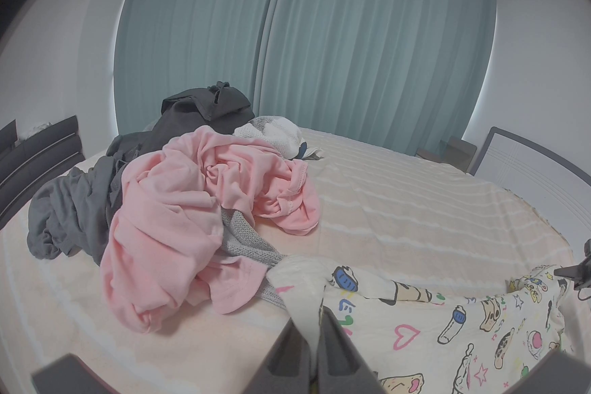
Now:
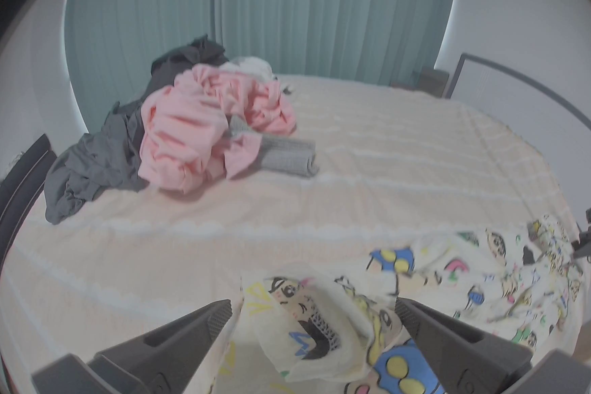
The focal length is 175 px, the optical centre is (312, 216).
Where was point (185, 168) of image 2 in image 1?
[150, 314]
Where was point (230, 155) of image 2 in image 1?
[219, 287]
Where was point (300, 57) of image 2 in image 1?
[333, 114]
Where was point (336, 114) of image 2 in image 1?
[367, 201]
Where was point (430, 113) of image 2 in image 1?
[460, 195]
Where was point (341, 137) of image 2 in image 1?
[371, 248]
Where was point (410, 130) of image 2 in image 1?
[445, 228]
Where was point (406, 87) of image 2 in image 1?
[432, 157]
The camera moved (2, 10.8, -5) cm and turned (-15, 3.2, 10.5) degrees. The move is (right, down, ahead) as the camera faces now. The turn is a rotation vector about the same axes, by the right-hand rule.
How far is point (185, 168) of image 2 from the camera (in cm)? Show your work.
Match in image 1: (150, 314)
Lens distortion: too large to triangulate
Depth by eye ≈ 14.1 cm
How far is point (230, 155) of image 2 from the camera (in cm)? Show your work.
Match in image 1: (219, 287)
Lens distortion: too large to triangulate
Depth by eye ≈ 18.5 cm
